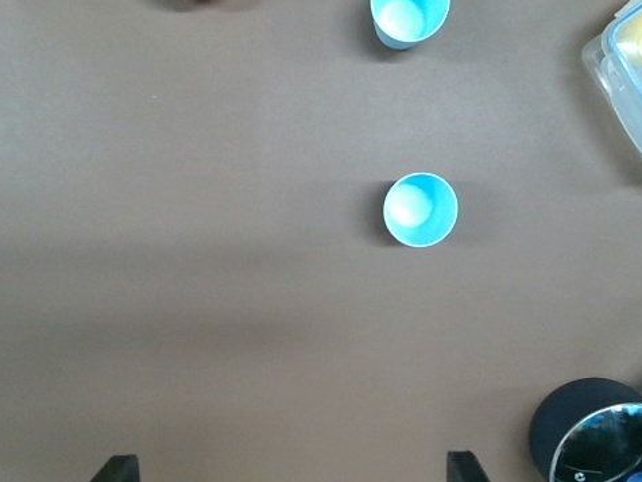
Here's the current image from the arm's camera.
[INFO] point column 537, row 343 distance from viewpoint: 64 cm.
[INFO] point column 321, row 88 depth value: 61 cm.
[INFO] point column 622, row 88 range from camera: 56 cm.
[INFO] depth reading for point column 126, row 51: 61 cm.
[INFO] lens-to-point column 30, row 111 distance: 62 cm.
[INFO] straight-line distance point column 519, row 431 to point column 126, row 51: 67 cm.
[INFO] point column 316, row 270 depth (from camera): 64 cm.
